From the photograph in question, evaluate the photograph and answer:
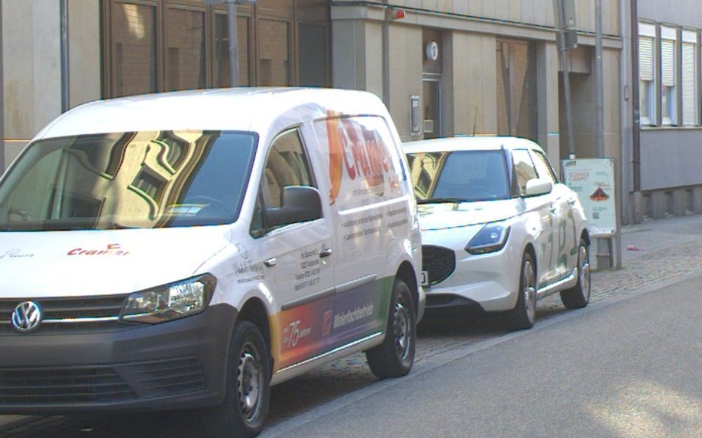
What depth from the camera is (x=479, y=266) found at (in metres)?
18.5

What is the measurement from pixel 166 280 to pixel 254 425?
90 cm

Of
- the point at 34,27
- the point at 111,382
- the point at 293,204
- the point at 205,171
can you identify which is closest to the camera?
the point at 111,382

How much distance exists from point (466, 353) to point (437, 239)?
61.1 inches

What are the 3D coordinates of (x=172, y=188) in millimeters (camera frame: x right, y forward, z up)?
(-1023, 14491, 173)

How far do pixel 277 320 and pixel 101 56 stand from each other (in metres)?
7.78

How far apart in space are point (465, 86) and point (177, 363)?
18746mm

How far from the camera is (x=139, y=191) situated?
14985 mm

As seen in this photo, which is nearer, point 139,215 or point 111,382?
point 111,382

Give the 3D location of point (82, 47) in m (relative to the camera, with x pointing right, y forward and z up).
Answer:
(-2.13, 19.92, 1.35)

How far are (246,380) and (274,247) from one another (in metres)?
0.90

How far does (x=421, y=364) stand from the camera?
1541cm

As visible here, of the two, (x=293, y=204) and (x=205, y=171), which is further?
(x=205, y=171)

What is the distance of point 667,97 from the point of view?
1602 inches

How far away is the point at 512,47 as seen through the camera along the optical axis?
31.9m

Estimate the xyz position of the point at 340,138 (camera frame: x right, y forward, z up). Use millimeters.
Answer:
(-59, 14410, 458)

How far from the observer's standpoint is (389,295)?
14.8 metres

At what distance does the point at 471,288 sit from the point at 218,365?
6.59m

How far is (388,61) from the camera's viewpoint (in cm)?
2759

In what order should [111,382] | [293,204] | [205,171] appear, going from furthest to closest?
1. [205,171]
2. [293,204]
3. [111,382]

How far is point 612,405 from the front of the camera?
13.6 meters

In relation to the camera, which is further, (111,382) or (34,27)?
(34,27)

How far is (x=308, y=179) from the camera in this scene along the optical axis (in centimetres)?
1406
